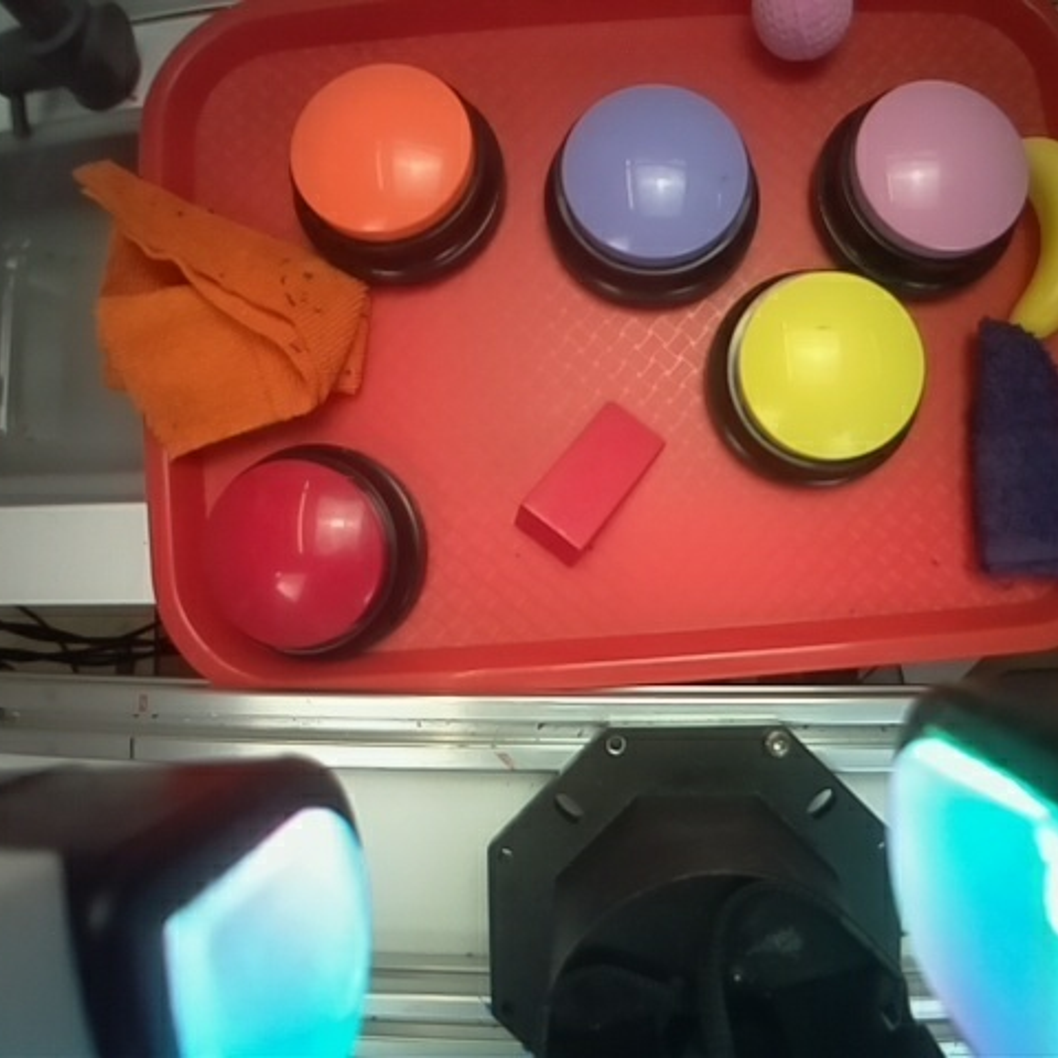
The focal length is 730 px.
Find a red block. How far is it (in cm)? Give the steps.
Position in the image: (589, 483)
Opposite edges: (541, 543), (635, 418)
Size in pixels = sqrt((635 - 541)**2 + (543 - 418)**2) = 156 px
True size ~ 6.3 cm
Distance from the camera = focal length * true size / size in pixels = 730 * 6.3 / 156 = 29.5 cm
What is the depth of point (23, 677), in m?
0.289
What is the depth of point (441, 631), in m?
0.295
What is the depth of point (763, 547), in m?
0.300
